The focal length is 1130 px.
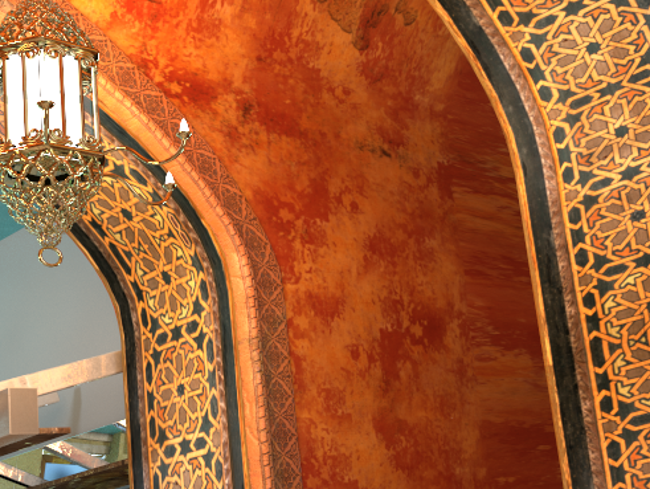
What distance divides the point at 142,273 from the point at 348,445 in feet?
5.46

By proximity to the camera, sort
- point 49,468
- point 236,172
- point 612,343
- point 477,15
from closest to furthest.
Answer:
point 612,343 < point 477,15 < point 236,172 < point 49,468

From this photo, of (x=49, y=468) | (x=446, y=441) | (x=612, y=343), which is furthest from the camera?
(x=49, y=468)

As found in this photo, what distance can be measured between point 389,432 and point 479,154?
2.50 meters

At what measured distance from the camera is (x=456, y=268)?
315 inches

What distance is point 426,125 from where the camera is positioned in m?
8.18

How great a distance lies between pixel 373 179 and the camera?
766 centimetres

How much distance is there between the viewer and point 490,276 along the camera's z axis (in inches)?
325

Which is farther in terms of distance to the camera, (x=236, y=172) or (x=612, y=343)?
(x=236, y=172)

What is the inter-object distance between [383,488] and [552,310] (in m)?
2.42

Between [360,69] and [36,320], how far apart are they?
3.45 m

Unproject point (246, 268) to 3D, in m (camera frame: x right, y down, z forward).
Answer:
(-0.42, 0.14, 6.56)

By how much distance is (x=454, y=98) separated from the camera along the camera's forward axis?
8.36m

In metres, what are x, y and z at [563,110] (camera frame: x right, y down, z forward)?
(1.06, -0.60, 4.97)

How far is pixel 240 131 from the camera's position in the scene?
695cm

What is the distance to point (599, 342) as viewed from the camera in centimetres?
471

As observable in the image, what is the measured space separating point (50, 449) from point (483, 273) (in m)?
3.50

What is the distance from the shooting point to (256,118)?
23.2 ft

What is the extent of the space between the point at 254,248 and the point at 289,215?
1.31ft

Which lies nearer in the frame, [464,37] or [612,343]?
[612,343]

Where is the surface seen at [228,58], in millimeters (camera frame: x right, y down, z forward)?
(-579, -1121, 6989)

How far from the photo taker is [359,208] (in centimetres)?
748

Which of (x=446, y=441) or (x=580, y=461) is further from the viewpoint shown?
(x=446, y=441)
